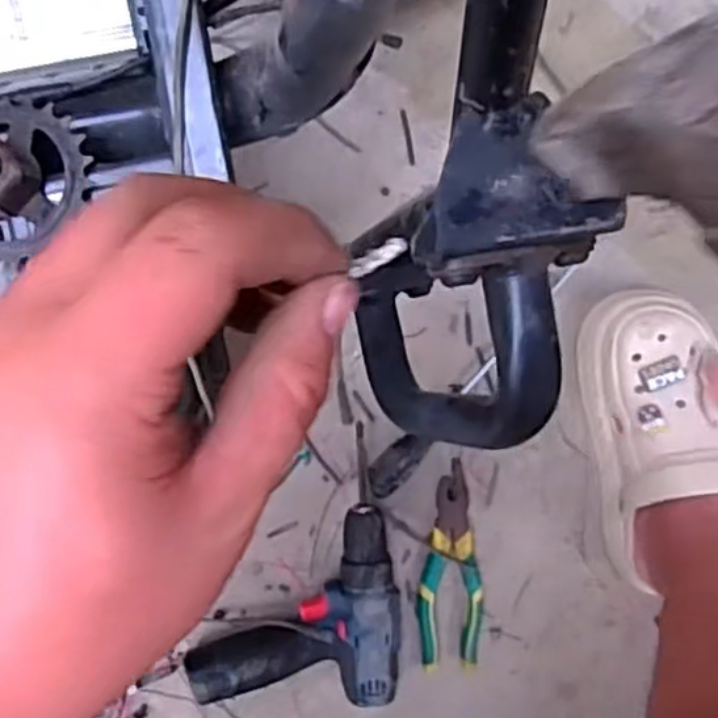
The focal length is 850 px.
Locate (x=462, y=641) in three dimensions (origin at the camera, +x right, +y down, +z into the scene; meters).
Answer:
(0.095, 0.270, 0.783)

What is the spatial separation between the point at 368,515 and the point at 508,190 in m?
0.54

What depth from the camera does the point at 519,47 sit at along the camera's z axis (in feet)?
0.70

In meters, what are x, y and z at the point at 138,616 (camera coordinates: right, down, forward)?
(-0.048, 0.057, 0.177)

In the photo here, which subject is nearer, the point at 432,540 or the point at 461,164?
the point at 461,164

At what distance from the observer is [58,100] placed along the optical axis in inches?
18.14

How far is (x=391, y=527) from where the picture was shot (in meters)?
0.78

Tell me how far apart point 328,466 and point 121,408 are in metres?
0.61

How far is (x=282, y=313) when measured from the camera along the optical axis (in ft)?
0.66

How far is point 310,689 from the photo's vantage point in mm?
786

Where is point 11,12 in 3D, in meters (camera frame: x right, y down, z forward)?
(-0.178, -0.173, 0.441)

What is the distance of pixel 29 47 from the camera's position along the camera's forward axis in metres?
0.44

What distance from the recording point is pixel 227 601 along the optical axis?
770mm

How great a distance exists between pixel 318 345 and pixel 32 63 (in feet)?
1.08

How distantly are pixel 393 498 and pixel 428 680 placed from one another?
183mm

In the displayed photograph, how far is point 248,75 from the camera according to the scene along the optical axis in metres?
0.45

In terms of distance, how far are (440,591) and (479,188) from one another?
61.5cm

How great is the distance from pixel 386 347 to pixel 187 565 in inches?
7.99

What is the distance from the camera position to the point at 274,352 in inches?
7.70
